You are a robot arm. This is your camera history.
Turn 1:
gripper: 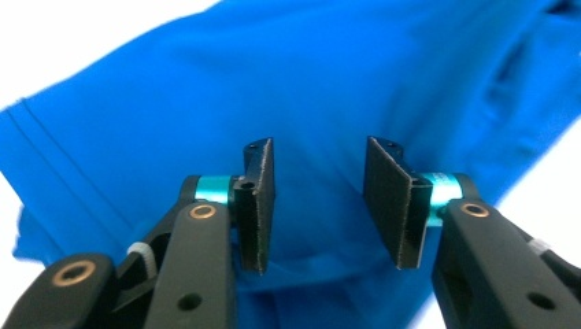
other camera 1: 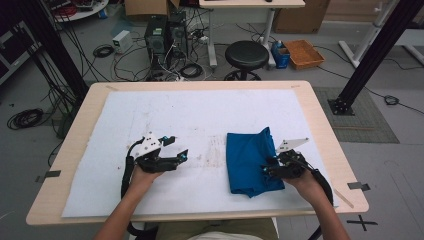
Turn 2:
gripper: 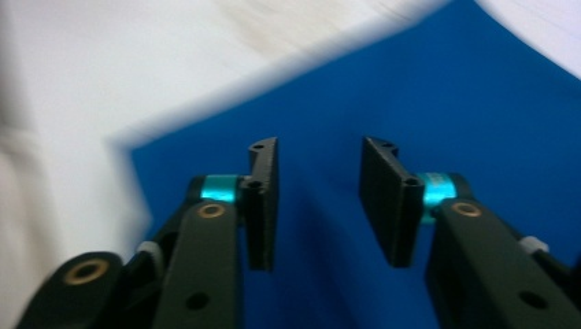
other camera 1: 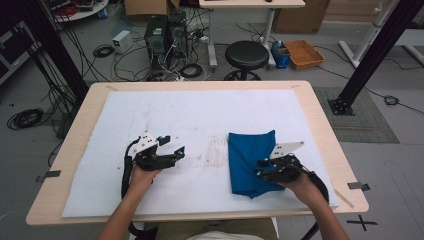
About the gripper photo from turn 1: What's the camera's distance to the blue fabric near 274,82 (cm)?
Depth: 16.5 cm.
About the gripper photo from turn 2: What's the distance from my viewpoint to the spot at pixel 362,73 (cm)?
Its depth is about 17.1 cm.
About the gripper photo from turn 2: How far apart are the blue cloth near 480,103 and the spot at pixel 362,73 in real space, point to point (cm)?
About 6.5 cm.
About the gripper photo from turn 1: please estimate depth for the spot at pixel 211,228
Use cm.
I'd estimate 6.7 cm.
